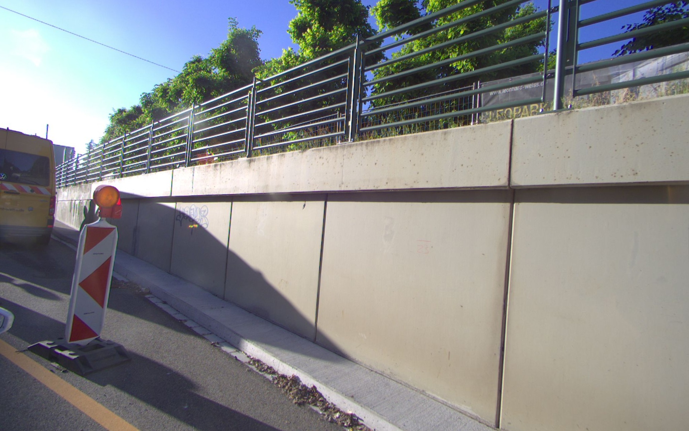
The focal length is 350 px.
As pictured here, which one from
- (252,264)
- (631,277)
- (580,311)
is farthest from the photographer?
(252,264)

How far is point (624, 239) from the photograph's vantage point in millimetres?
2260

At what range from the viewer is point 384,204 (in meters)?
3.49

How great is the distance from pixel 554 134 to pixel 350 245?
6.74 feet

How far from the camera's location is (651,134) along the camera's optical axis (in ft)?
6.94

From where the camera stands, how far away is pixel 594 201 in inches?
93.7

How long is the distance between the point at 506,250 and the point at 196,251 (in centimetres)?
502

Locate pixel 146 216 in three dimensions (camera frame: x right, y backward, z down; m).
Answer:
(-4.32, -7.65, -0.18)

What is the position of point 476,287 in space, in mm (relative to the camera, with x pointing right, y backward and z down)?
(1049, -2849, 479)

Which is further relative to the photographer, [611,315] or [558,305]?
[558,305]

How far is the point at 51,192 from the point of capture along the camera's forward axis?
8.13m

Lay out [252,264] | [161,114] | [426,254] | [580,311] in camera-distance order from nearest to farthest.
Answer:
1. [580,311]
2. [426,254]
3. [252,264]
4. [161,114]

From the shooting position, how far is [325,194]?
13.0ft

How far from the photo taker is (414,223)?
3253 millimetres

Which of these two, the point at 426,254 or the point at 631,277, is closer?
the point at 631,277

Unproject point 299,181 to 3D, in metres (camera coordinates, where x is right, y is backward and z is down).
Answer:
(-0.55, -4.19, -0.49)

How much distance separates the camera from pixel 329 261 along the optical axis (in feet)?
12.8

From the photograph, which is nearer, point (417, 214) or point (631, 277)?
point (631, 277)

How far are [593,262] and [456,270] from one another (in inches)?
37.4

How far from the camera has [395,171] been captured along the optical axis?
330 centimetres

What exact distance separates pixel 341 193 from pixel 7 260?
7.19m

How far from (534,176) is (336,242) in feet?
6.76

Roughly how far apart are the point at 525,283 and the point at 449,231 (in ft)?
2.31
